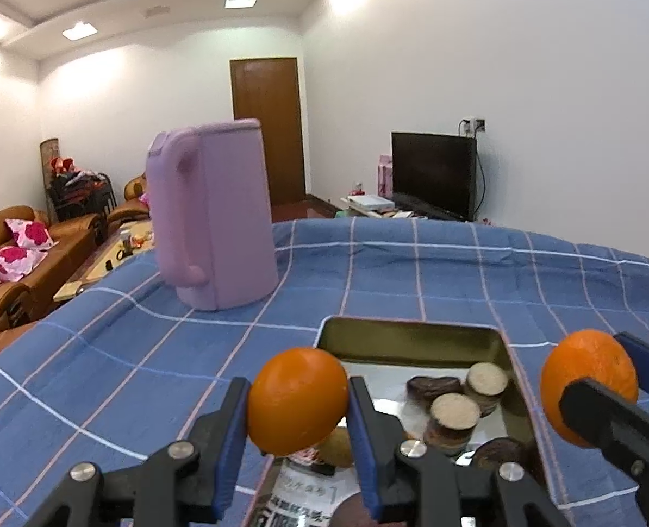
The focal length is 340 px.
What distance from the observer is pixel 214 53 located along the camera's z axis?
347.7cm

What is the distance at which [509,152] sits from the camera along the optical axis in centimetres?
141.1

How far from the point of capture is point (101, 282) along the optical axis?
15.23 inches

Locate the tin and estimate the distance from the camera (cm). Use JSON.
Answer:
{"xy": [416, 333], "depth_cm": 26.0}

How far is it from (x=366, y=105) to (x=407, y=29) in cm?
89.8

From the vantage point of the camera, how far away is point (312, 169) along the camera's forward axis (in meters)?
4.37

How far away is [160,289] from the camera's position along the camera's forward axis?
0.40 m

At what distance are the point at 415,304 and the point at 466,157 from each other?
1.44m

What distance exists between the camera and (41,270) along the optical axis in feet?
5.37

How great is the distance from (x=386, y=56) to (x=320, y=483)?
8.929ft

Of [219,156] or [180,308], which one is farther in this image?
[180,308]

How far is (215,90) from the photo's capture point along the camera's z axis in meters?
3.65

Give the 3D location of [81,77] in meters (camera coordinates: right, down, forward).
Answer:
(-2.973, -2.528, 2.902)

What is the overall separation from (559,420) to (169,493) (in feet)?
0.40

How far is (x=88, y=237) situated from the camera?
8.210 ft

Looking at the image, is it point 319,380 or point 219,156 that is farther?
point 219,156

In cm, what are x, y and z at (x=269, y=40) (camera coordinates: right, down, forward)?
(-64.1, -299.6, 365.5)

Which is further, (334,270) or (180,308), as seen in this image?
(334,270)
